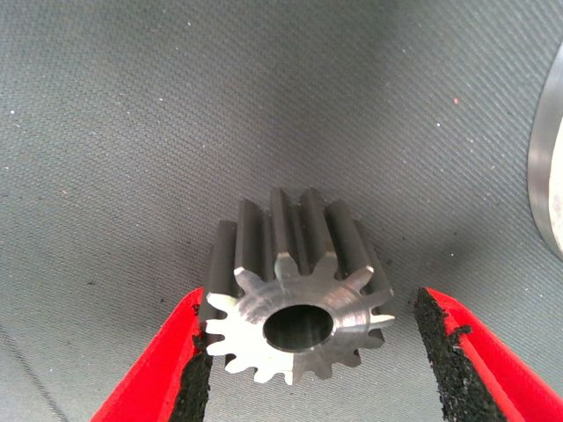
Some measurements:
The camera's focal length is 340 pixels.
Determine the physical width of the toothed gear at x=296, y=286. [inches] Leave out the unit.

1.5

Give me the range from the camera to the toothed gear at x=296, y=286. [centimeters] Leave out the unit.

6.9

